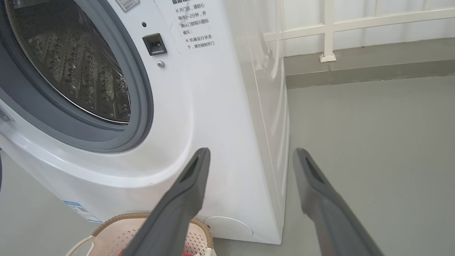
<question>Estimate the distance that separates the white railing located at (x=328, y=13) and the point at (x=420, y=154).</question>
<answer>approx. 31.2 inches</answer>
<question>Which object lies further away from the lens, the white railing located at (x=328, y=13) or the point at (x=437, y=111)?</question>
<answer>the white railing located at (x=328, y=13)</answer>
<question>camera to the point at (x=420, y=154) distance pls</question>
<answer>approx. 22.8 inches</answer>
